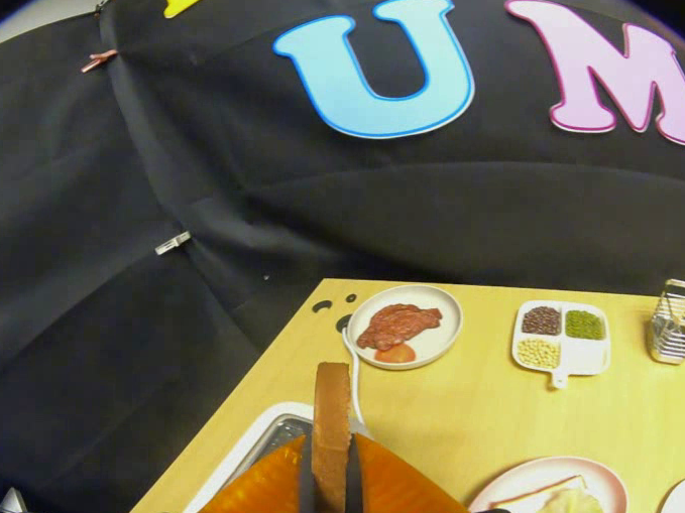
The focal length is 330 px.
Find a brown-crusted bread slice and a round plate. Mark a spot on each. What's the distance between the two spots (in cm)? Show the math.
Brown-crusted bread slice: at (332, 435), depth ≈ 12.0 cm
Round plate: at (427, 296), depth ≈ 63.0 cm
Difference across the image ≈ 19.7 cm
Depth difference = 63.0 - 12.0 = 51.0 cm
Straight-line distance = √(difference across the image² + depth difference²) = √(19.7² + 51.0²) = 54.7 cm
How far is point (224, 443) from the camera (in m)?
0.487
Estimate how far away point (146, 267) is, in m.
0.752
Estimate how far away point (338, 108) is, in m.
0.511
